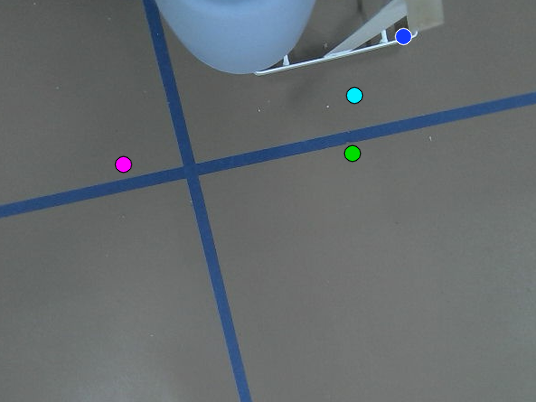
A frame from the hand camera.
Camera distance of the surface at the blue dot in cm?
approx. 33.5 centimetres

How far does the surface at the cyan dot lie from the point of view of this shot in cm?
approx. 34.2 centimetres

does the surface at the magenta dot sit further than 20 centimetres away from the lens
yes

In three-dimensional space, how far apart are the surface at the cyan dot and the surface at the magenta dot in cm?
approx. 19.4 centimetres

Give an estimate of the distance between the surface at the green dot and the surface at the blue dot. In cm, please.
approx. 9.9 centimetres

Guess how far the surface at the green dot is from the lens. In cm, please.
approx. 35.1 centimetres

